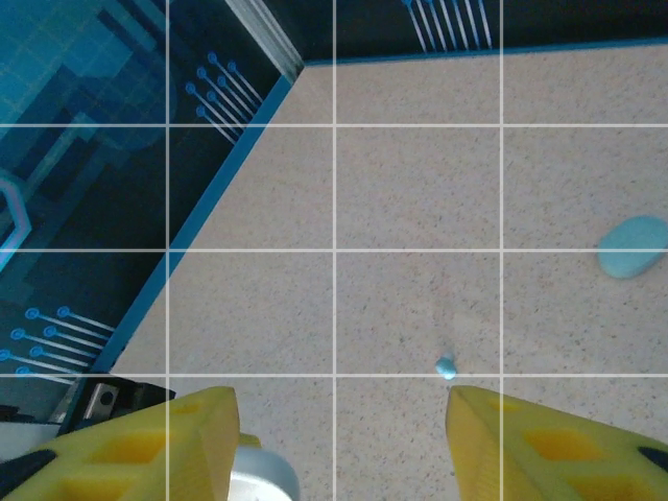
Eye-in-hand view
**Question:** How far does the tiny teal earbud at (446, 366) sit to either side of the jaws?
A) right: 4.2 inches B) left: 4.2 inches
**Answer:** A

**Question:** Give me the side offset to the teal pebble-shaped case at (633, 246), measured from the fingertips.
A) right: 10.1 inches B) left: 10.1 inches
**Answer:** A

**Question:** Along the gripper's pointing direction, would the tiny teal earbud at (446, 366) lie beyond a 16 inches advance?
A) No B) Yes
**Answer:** A

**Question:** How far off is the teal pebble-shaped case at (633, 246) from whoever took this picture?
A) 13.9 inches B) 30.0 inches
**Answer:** A

